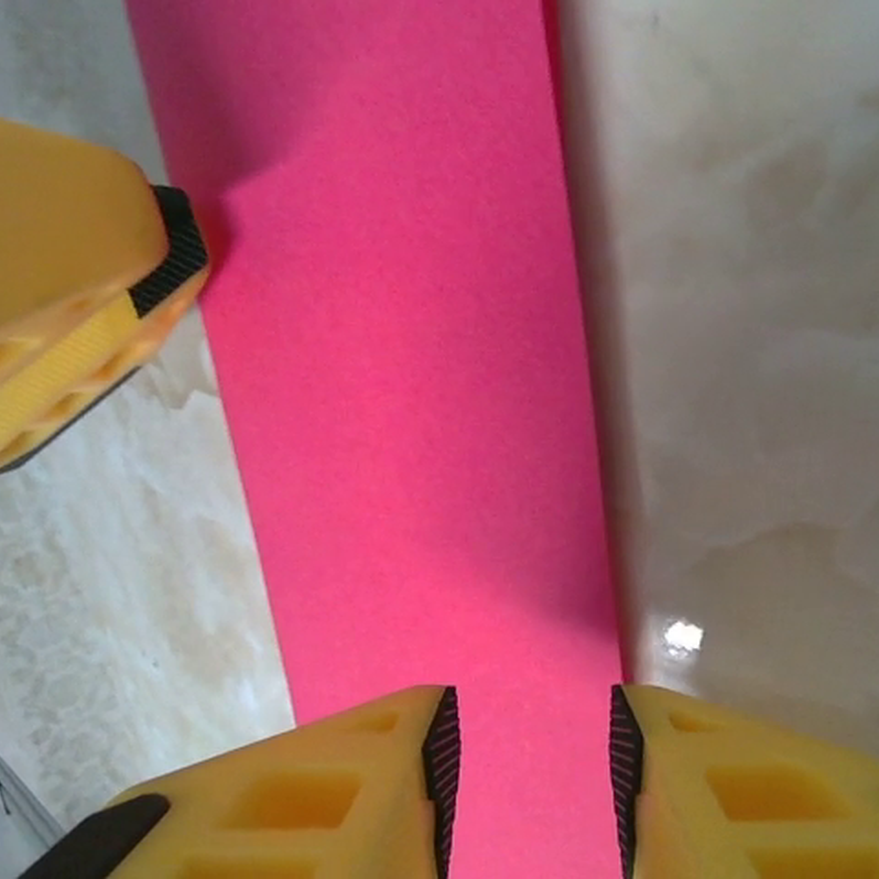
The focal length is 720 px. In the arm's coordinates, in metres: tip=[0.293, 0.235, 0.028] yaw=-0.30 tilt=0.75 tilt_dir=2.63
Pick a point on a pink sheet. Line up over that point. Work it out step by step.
Pink sheet: pixel (367, 147)
Where the gripper would land: (613, 662)
Offset right in the picture: about -0.047 m
Offset up in the picture: about 0.072 m
Picture right, in the arm's axes = (cos(yaw), sin(yaw)) = (cos(-0.30), sin(-0.30)) = (0.955, -0.296)
Picture up, in the arm's axes = (-sin(yaw), cos(yaw)) = (0.296, 0.955)
Move = offset right * picture right + offset up * picture up = -0.047 * (0.955, -0.296) + 0.072 * (0.296, 0.955) = (-0.024, 0.083) m
New position = tip + move = (0.293, 0.235) + (-0.024, 0.083) = (0.269, 0.318) m
Distance to move = sqrt((-0.024)^2 + 0.083^2) = 0.086 m
Lined up before the move (within 0.02 m)? 0.086 >= 0.02, so no
